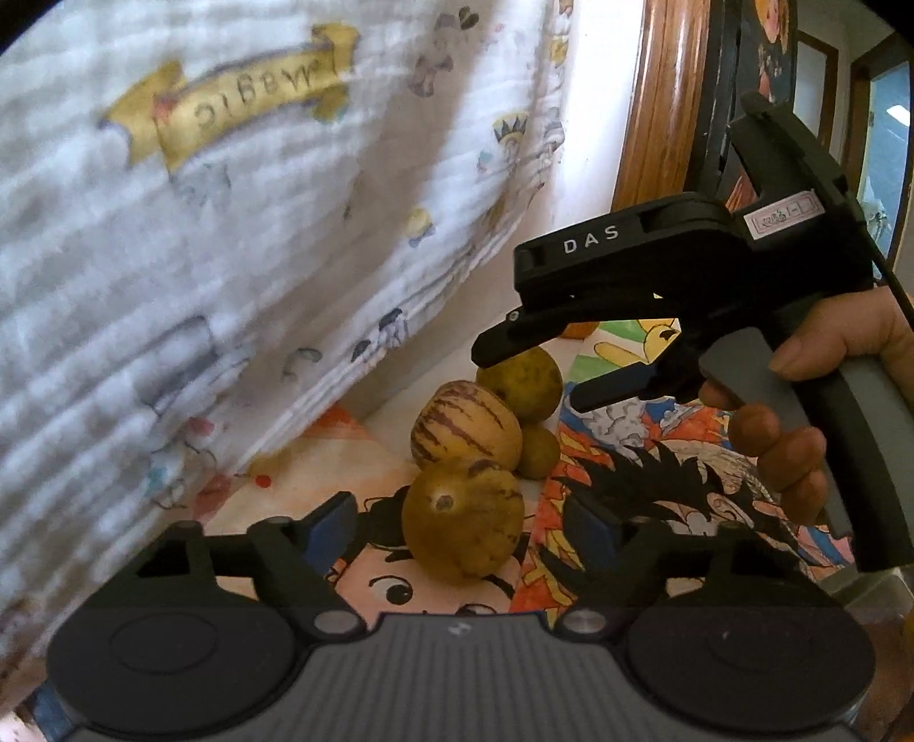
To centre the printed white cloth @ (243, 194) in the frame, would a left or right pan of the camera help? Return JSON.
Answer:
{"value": "left"}
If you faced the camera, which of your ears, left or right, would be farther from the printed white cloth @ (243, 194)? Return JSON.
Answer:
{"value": "left"}
